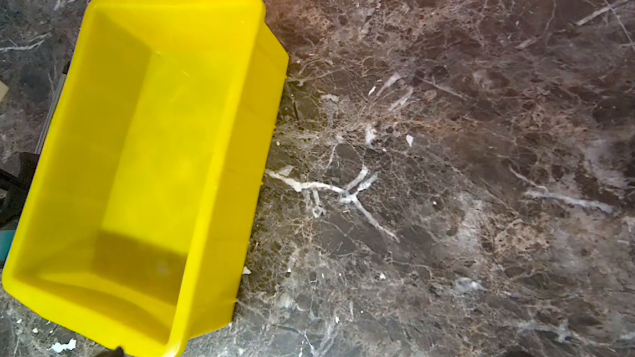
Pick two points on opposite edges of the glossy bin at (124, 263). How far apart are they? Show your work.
Physical size ≈ 17.2 cm
Edge pixels: (49, 128), (257, 195)
Size in the image = √((257 − 49)² + (195 − 128)²) = 219 px
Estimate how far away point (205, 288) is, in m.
0.246
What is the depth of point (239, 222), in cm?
27.7
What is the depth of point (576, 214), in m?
0.232
